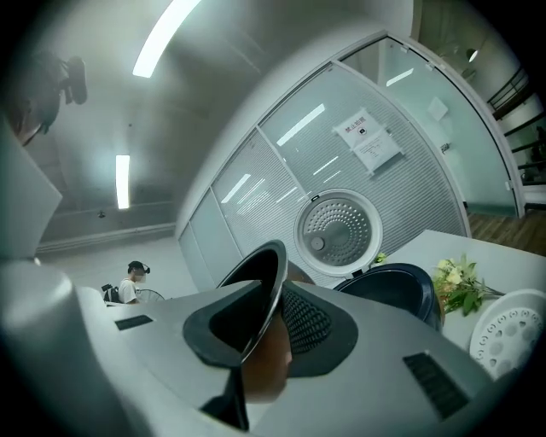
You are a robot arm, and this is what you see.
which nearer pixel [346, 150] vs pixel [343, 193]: pixel [343, 193]
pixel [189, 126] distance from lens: 184.8 cm
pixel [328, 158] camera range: 96.9 cm
